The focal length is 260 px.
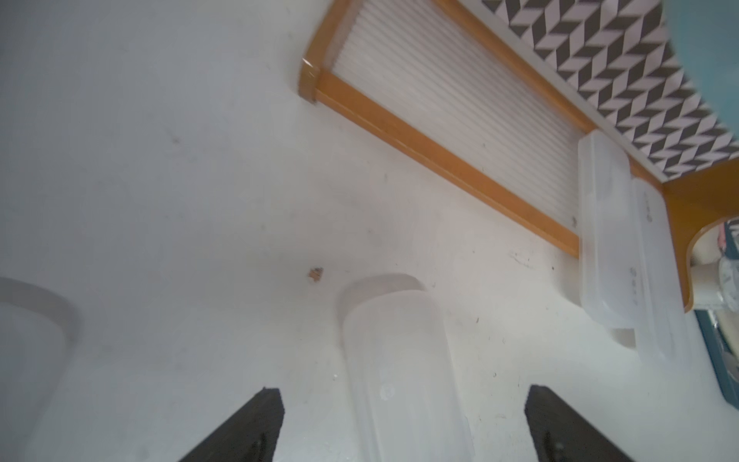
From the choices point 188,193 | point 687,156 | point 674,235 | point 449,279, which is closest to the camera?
point 188,193

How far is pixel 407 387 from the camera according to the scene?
0.196 meters

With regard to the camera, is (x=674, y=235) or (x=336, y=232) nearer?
(x=336, y=232)

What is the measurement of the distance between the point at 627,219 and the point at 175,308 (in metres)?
0.427

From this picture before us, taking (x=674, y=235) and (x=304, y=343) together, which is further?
(x=674, y=235)

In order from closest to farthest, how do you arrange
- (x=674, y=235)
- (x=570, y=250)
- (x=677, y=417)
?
(x=570, y=250) < (x=677, y=417) < (x=674, y=235)

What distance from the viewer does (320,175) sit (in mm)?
200

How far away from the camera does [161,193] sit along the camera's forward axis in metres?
0.157

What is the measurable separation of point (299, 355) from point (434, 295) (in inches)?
4.50

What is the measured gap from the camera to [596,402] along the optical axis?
278mm

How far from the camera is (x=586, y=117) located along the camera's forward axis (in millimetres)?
329

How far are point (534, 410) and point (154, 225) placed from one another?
0.686ft

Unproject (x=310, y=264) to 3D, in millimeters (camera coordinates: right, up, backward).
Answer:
(-57, -12, -185)

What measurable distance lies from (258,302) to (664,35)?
0.552 meters

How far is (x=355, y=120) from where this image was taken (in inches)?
7.84

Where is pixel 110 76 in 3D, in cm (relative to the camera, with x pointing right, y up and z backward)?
(-17.0, 9.7, -15.8)

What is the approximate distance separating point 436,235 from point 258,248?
0.145 m

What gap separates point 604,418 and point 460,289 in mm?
220

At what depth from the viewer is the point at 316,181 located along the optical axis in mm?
198

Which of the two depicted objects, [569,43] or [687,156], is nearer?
[569,43]

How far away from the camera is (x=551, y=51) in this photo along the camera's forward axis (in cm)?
38.6

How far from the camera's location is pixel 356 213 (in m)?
0.207

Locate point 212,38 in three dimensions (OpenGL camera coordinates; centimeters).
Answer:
(-12.8, 14.0, -18.6)
